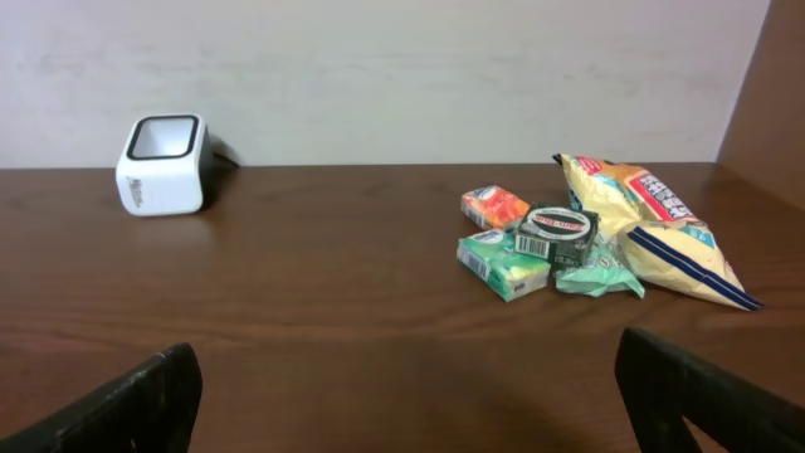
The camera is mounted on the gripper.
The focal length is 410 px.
the yellow chip bag at (663,239) sideways distance from gripper:
Right: 9 inches.
the green pack at (512,272) L/R:
Right.
